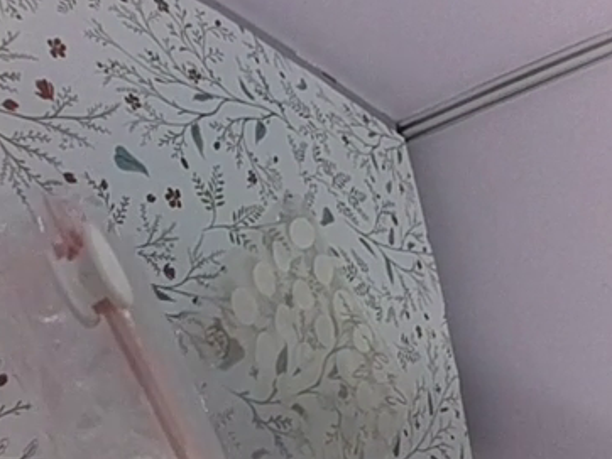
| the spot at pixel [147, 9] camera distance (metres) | 0.469 |
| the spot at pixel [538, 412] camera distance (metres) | 0.745 |
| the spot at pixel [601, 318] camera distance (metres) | 0.721 |
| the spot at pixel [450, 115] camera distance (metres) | 0.901 |
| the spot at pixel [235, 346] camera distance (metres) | 0.430 |
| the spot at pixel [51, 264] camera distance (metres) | 0.320 |
